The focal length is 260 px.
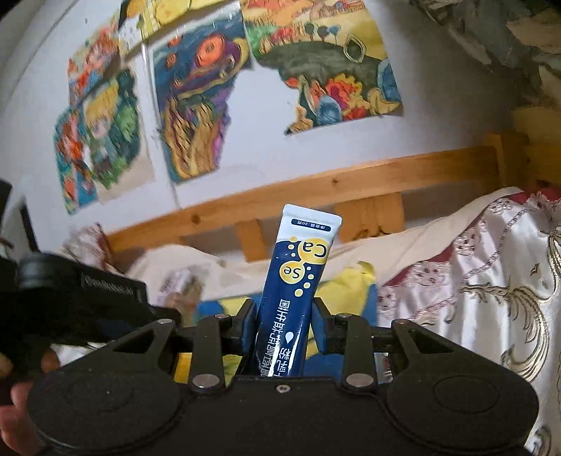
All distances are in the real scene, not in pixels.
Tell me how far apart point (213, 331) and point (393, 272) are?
11.65 inches

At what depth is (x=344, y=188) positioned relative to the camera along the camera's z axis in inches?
16.82

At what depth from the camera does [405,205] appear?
41.8 cm

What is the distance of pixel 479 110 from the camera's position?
0.365m

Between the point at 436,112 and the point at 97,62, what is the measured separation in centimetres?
93.1

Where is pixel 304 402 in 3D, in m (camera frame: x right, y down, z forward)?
(0.005, 0.035, 0.050)

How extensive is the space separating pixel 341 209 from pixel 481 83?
0.414 metres

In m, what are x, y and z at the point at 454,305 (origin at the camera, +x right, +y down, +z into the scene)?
(0.182, 0.067, 0.232)

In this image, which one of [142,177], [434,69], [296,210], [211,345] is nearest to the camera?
[211,345]

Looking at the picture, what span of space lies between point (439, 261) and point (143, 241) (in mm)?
608

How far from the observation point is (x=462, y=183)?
0.376m

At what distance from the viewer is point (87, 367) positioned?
4.7 cm

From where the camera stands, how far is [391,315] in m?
0.277

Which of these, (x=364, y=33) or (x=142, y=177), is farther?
(x=142, y=177)

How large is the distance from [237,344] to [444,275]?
0.914 ft

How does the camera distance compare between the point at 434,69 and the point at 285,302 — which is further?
the point at 434,69

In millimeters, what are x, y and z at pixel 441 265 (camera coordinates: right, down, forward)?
(199, 29, 288)

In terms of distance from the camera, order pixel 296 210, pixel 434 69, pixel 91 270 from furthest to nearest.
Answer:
pixel 434 69, pixel 296 210, pixel 91 270

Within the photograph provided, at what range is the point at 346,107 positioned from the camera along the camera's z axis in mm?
443

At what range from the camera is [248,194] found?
1.547 feet

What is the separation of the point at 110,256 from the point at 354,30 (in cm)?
78.4

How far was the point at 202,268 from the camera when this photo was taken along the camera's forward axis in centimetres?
47.0
